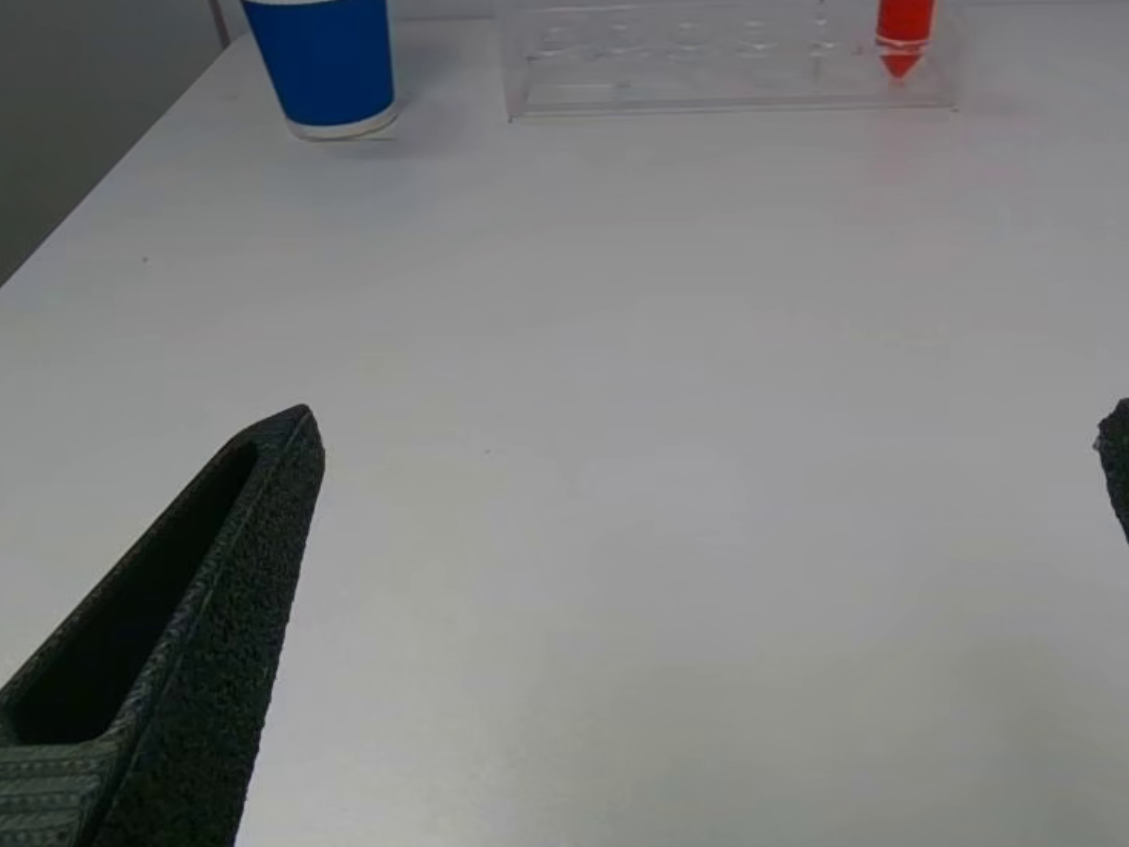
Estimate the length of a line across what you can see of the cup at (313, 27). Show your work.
Physical span ≈ 6.7 cm
Edges: (253, 32), (387, 21)
Apparent span = √((387 - 253)² + (32 - 21)²) = 134 px
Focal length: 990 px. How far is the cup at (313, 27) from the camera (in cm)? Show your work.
Distance from the camera = focal length · physical span / apparent span = 990 · 6.7 / 134 = 49.5 cm
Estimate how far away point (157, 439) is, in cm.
34.2
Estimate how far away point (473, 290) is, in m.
0.410
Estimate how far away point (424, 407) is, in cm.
35.0
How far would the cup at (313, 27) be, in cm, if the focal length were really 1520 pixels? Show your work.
Distance from the camera = focal length · physical span / apparent span = 1520 · 6.7 / 134 = 76.0 cm
